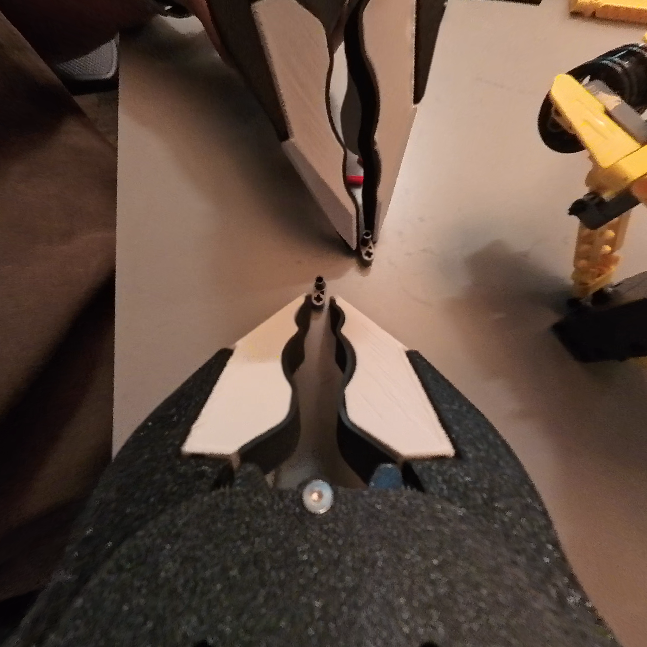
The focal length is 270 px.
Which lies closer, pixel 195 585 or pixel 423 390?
pixel 195 585

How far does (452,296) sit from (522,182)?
0.093m

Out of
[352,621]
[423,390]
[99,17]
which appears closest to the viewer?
[352,621]

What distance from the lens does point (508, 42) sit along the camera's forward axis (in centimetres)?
19.9

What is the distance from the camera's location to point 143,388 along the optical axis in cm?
14.7

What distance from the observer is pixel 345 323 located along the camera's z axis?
11.1 cm

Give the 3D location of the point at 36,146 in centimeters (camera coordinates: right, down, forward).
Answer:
(-17.0, -10.5, 16.0)

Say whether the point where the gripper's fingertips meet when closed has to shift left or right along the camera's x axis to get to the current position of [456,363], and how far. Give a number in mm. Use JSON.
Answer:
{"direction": "right", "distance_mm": 73}

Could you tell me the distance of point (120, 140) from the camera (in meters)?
0.183

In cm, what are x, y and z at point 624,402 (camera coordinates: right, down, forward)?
(15.8, 4.1, 14.3)

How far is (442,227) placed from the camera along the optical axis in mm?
167

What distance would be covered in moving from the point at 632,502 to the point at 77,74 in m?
0.552

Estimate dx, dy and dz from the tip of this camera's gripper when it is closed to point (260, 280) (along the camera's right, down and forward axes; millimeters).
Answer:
(-37, -11, 8)

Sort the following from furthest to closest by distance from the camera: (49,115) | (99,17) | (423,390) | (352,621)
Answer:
(99,17)
(49,115)
(423,390)
(352,621)

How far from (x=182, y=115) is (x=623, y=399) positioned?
1.042 ft

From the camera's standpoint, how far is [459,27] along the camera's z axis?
20.3 centimetres

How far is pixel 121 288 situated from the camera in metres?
0.160

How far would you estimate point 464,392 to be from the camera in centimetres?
14.5

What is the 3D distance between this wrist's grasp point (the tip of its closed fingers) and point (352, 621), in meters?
0.127

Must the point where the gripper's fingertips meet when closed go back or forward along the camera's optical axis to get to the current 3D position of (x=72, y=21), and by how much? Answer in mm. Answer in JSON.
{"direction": "forward", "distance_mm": 43}

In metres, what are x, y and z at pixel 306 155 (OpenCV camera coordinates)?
(-0.007, -0.075, 0.121)

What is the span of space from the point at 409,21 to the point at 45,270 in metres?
0.209

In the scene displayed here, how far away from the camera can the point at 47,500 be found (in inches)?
5.73

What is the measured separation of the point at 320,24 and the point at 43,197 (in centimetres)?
17.1

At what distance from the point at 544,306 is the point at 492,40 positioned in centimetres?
20.3

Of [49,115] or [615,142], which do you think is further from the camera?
[49,115]

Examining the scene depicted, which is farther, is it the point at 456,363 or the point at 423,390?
the point at 456,363
